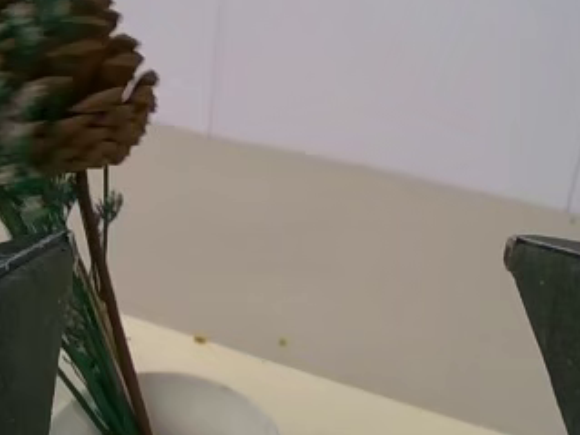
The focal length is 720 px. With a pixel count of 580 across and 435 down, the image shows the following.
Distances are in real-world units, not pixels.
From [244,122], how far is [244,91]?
3.3 centimetres

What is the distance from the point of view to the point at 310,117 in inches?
29.41

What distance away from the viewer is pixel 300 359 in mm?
418

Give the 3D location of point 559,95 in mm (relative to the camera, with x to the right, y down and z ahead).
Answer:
(240, -110, 658)

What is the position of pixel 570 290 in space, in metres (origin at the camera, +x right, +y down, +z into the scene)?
(0.035, 0.009, 0.093)

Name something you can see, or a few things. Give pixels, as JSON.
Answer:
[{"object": "pine cone", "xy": [70, 84]}]

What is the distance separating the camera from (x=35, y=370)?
0.083m

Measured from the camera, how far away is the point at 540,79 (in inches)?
25.93

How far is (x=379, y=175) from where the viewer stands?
2.458ft

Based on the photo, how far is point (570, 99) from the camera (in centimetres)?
65.5

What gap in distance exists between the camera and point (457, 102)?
2.263ft

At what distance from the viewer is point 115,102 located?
159 millimetres

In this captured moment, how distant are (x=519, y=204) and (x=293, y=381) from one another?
1.302 feet
